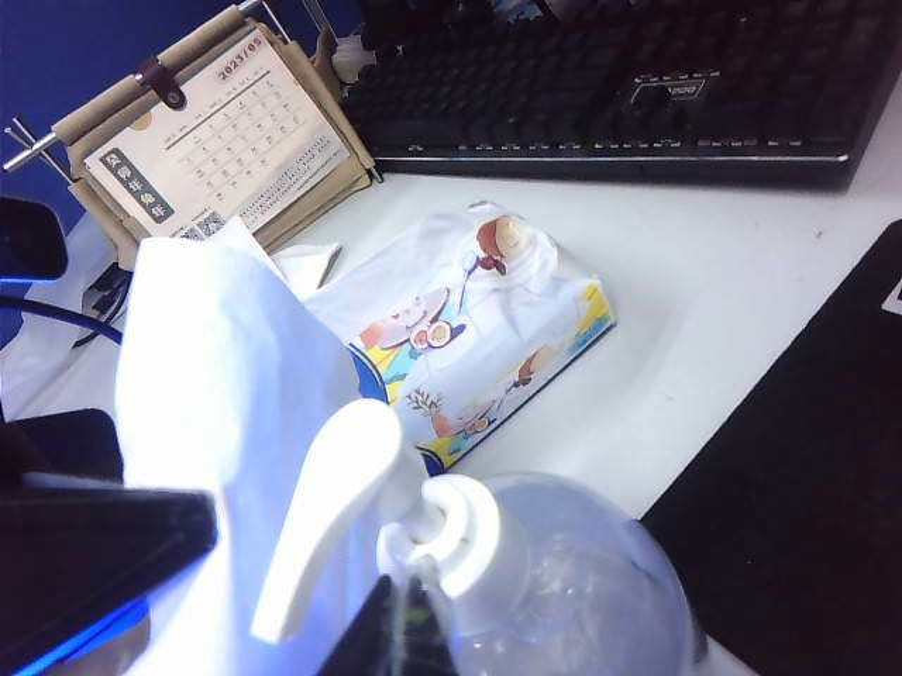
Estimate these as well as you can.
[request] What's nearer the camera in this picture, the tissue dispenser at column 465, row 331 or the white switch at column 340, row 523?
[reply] white switch
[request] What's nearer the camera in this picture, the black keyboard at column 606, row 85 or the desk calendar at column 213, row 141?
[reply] black keyboard
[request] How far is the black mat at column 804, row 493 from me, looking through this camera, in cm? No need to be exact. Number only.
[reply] 23
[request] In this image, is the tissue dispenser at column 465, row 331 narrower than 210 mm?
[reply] Yes
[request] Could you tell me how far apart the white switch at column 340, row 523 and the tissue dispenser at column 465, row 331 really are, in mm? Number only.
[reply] 184
